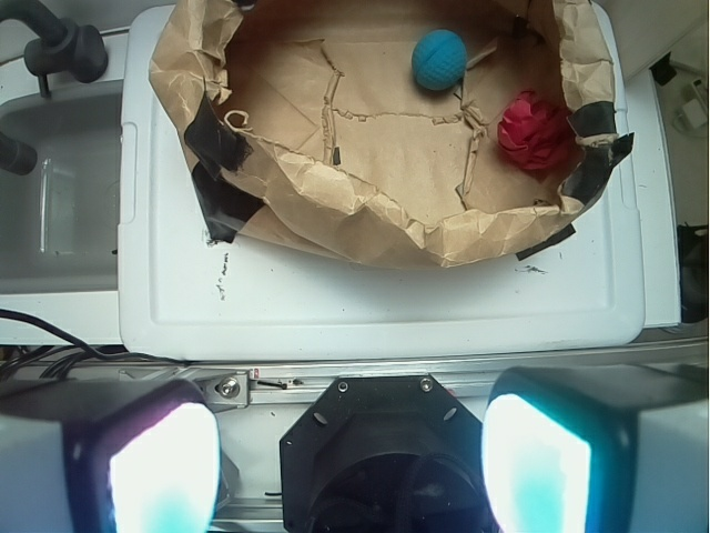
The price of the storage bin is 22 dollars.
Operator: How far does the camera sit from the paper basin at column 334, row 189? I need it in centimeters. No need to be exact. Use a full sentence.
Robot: The paper basin at column 334, row 189 appears at a camera distance of 18 cm.
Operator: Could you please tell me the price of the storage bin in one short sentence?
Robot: The storage bin costs 22 dollars.
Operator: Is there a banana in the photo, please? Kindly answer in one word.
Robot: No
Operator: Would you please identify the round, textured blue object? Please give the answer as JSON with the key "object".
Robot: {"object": "ball"}
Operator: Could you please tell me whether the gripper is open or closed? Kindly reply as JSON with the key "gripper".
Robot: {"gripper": "open"}
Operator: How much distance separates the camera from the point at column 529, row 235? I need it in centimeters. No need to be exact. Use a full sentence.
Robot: From the lens, the point at column 529, row 235 is about 19 cm away.
